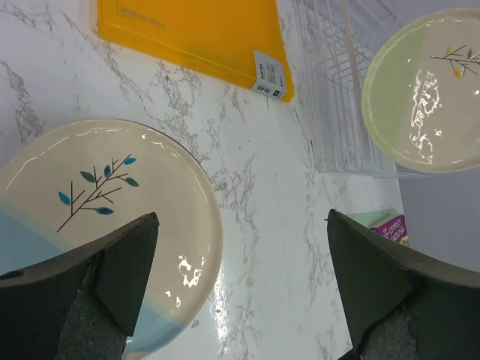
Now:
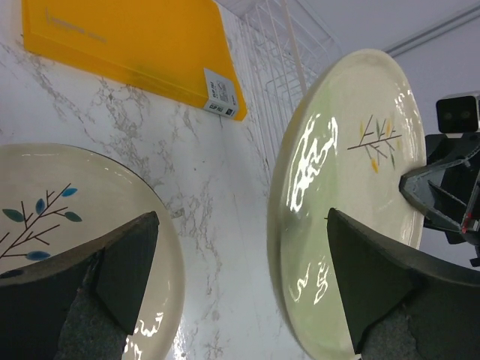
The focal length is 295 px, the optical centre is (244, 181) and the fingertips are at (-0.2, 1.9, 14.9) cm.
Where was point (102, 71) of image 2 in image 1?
[160, 54]
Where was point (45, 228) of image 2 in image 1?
[110, 189]
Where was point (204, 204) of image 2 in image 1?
[246, 180]
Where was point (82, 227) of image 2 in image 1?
[138, 191]
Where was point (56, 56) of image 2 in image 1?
[123, 42]
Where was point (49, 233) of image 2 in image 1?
[114, 194]
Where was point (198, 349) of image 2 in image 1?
[231, 308]
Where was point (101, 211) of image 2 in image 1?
[154, 179]
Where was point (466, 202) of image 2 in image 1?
out of view
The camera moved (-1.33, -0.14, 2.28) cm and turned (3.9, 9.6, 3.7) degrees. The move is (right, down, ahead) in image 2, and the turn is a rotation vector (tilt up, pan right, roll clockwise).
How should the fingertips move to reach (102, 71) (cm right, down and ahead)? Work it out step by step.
Same point in image 1: (160, 54)
Lens distortion: small
Without the rotation = (160, 54) rotated by (-3.9, -9.6, -3.7) degrees = (99, 77)
Parallax in y = 77 - 71 = 6 px, too small to triangulate
Depth by eye ≈ 31.9 cm
Right of the camera ≈ -15.5 cm
Down from the camera ≈ -12.0 cm
Offset = (right, down, depth) - fingertips = (-15.5, -12.0, 31.9) - (-0.2, 1.9, 14.9) = (-15.3, -13.9, 17.0) cm
If I closed now, would that point be between the fingertips? no
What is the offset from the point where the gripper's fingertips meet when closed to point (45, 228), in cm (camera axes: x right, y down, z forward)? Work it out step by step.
Same point in image 1: (110, 189)
Lens distortion: small
Without the rotation = (110, 189) rotated by (-3.9, -9.6, -3.7) degrees = (45, 222)
Parallax in y = 222 - 228 = -6 px, too small to triangulate
Depth by eye ≈ 21.0 cm
Right of the camera ≈ -14.4 cm
Down from the camera ≈ 3.4 cm
Offset = (right, down, depth) - fingertips = (-14.4, 3.4, 21.0) - (-0.2, 1.9, 14.9) = (-14.2, 1.5, 6.1) cm
If I closed now, would that point be between the fingertips? no
